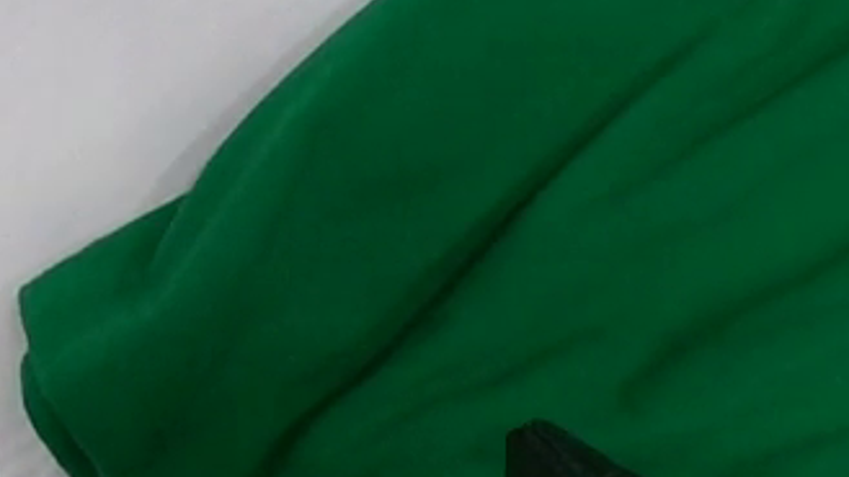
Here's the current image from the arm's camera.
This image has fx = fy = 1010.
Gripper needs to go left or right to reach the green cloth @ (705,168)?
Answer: right
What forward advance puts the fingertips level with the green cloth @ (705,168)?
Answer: 68 millimeters
